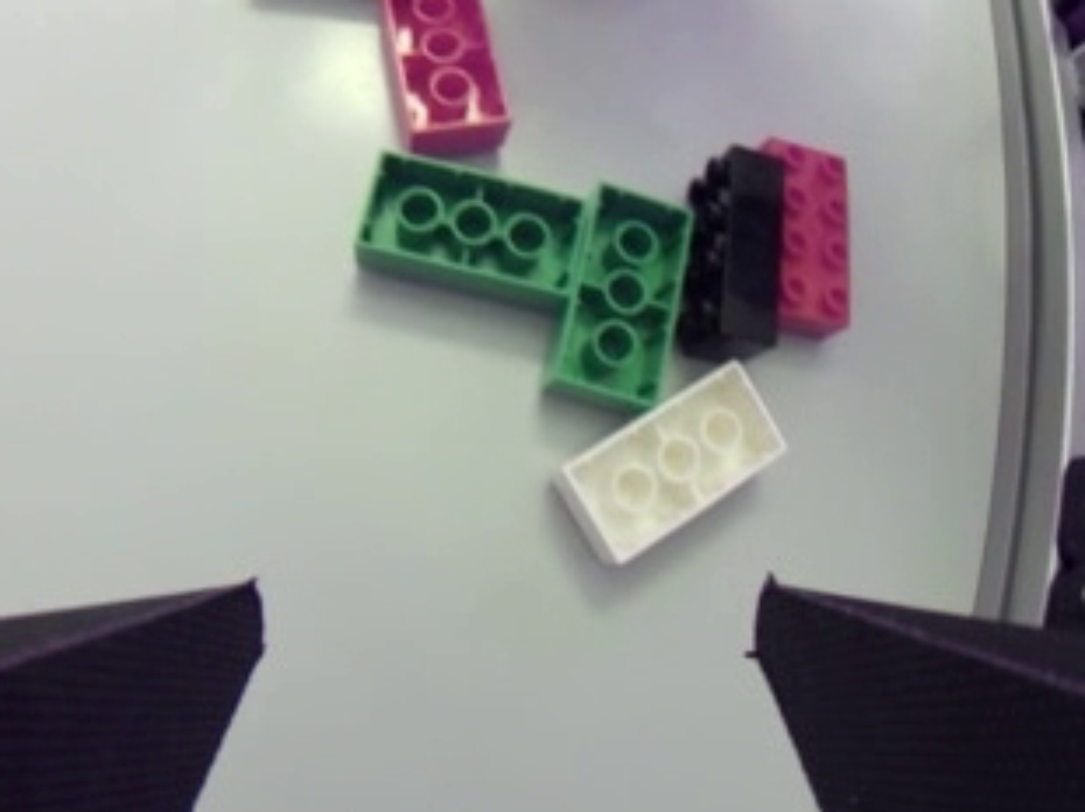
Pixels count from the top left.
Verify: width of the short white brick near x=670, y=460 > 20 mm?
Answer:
Yes
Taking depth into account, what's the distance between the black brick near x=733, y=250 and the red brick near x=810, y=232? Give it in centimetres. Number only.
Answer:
4.0
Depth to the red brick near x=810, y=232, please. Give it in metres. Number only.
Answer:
0.245
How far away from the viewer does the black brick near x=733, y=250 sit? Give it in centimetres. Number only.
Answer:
22.6
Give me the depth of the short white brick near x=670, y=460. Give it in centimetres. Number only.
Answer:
22.6
